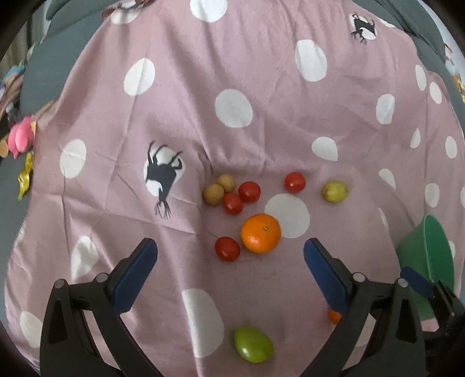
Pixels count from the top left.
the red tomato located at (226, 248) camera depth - 7.2 in.
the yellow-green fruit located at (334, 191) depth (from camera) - 9.4 in.
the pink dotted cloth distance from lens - 10.4 in.
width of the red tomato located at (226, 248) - 1.1 in.
